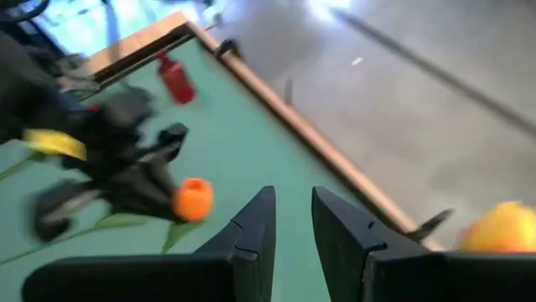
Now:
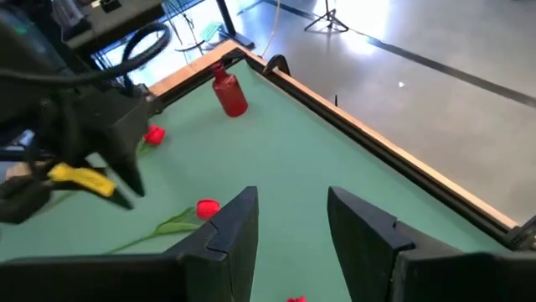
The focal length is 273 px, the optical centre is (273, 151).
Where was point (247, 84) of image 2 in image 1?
[196, 68]
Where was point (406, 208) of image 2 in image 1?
hidden
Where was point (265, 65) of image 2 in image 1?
[216, 48]
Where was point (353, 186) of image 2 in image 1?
[291, 187]
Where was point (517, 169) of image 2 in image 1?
[443, 152]
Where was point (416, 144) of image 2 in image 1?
[364, 123]
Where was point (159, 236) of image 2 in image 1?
[104, 228]
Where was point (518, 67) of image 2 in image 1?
[460, 55]
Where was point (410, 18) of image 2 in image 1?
out of view
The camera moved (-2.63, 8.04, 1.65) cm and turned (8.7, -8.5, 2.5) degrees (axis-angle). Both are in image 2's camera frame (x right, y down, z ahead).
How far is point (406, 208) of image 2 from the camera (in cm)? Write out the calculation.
Same point in image 1: hidden, so can't triangulate
Depth by eye ≈ 42.7 cm
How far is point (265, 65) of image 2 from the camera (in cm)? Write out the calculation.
Same point in image 1: (216, 48)
Lens distortion: small
Corrected for the turn = (216, 48) rotated by (-8.7, 8.5, -2.5) degrees = (256, 96)
Shift in y = 96 - 65 = 31 px
Pixels from centre = 96 - 151 = -55 px
Depth = (focal length × move down - pixels from centre × move ahead) / shift = (273 × 8.04 - (-55) × 1.65) / 31 = (2194.92 - (-90.75)) / 31 = 2285.67 / 31 = 73.7 cm
